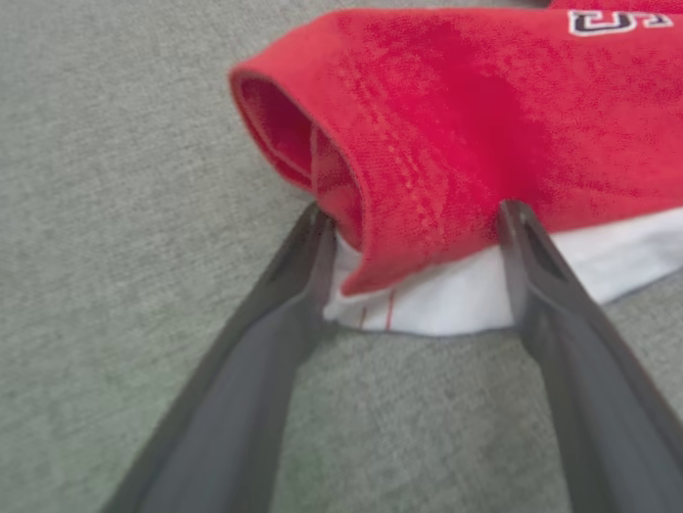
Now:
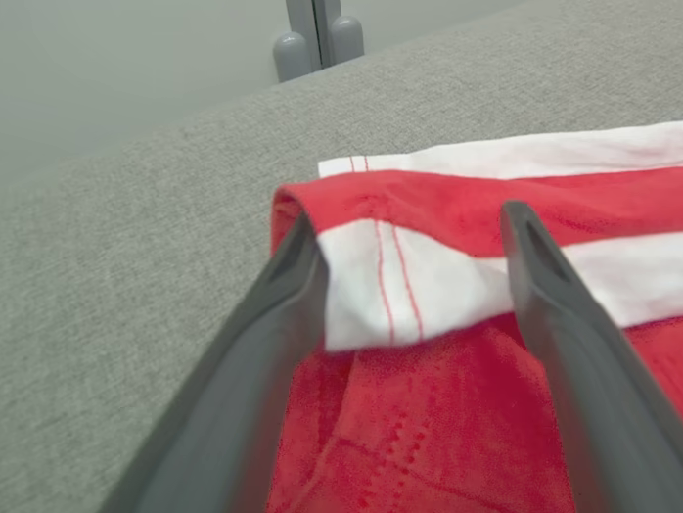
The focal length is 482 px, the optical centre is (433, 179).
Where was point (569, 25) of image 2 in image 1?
out of view
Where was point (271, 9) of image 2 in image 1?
out of view
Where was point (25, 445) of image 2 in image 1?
out of view
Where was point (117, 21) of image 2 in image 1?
out of view
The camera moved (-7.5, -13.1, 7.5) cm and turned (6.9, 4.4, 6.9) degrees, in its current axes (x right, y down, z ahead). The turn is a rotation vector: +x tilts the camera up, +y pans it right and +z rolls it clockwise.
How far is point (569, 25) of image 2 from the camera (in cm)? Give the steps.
Match in image 1: out of view, so can't triangulate
Depth by eye ≈ 29.1 cm
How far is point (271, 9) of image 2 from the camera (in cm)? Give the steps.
Match in image 1: out of view, so can't triangulate
Depth by eye ≈ 49.7 cm
